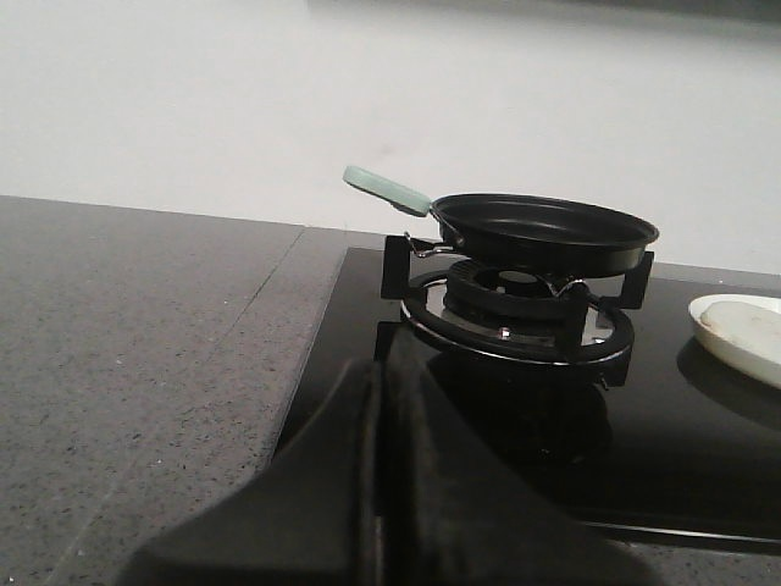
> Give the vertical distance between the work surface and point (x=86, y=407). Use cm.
0.0 cm
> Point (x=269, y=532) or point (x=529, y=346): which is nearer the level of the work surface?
Point (x=529, y=346)
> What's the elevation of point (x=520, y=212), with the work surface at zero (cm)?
7.9 cm
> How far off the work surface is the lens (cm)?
17.2 cm
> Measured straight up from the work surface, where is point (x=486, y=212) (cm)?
7.7 cm
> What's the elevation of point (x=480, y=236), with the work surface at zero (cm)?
8.4 cm
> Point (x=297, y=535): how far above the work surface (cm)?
12.8 cm
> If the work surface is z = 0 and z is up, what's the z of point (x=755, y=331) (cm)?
1.6 cm
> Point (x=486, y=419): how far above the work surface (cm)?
0.0 cm
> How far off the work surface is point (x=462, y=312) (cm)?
1.7 cm
